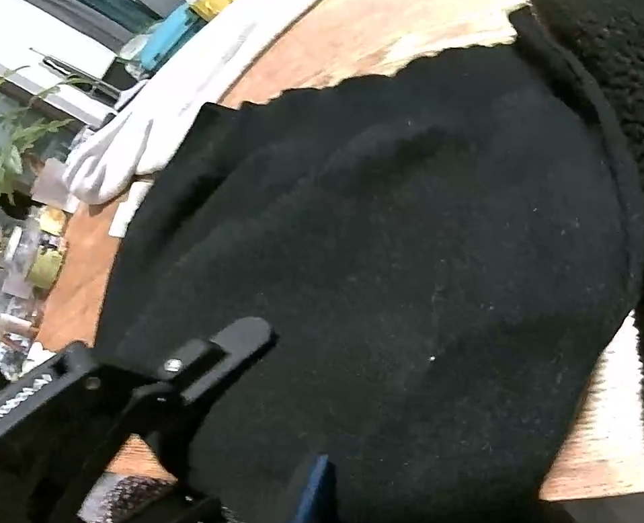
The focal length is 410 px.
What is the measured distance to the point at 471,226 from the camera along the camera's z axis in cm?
17.2

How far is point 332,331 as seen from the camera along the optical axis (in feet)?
0.60

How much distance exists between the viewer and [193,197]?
31.4cm

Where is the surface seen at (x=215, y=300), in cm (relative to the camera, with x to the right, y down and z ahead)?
(-6.3, 2.0, 23.7)

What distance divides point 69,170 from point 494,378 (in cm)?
64.2

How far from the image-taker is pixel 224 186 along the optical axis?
0.30 metres

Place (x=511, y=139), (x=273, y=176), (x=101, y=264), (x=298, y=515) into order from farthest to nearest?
(x=101, y=264), (x=273, y=176), (x=511, y=139), (x=298, y=515)

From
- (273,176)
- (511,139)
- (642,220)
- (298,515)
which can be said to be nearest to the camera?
(298,515)

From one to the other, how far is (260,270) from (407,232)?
0.08 meters

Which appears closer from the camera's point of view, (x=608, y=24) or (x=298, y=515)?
(x=298, y=515)

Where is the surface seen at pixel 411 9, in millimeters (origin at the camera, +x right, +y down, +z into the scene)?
(62, -221, 305)

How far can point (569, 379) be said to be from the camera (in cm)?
12.1

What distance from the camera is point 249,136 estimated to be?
1.005 ft

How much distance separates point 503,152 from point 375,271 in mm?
83

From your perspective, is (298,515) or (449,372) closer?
(298,515)

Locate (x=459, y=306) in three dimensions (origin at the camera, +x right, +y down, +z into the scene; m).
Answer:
(0.054, 0.017, 0.157)

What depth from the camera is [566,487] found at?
0.369 ft

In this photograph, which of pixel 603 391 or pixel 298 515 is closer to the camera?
pixel 298 515

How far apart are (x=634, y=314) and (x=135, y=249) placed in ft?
1.13

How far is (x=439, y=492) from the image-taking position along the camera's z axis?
120 millimetres

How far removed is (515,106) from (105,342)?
0.34 meters

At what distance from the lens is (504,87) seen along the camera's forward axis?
0.19 metres

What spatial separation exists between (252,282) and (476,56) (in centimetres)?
18.5
